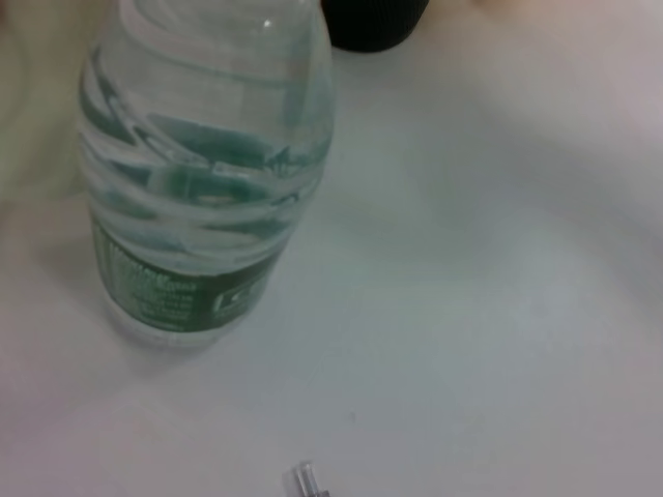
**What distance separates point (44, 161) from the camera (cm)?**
25.0 centimetres

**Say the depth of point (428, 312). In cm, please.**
27.0 centimetres

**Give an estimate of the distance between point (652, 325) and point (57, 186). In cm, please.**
26.9 centimetres

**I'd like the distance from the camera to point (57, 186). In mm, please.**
249 millimetres

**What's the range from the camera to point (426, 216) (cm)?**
29.0 centimetres

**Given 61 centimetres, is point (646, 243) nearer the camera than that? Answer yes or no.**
Yes

